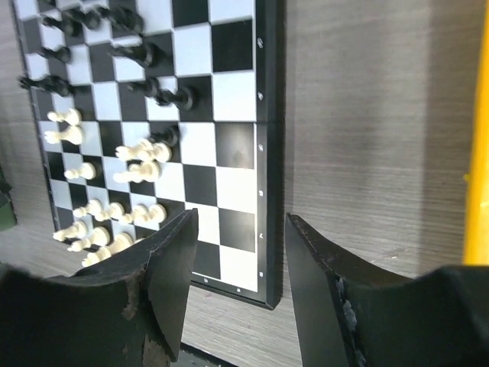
To come in line with the gripper, should the black pawn at (62, 53) be moved right or left in this photo?
A) right B) left
Answer: A
Quick one: left or right to back the gripper off from the board at (223, 171)?
A) left B) right
Answer: B
The board at (223, 171) is the destination. Which way should the white pawn at (101, 237) be pushed: left or right?
A) right B) left
Answer: A
To drag the black pawn at (62, 53) across to the board at (223, 171), does it go up or down in the image?
A) up B) down
Answer: B
Does pushing the gripper 30 mm ahead make its fingertips undershoot the board at (223, 171)?
A) Yes B) No
Answer: A
The black pawn at (62, 53) remains still. In the picture, must the white pawn at (101, 237) travel down or up to get to it?
A) down B) up
Answer: B
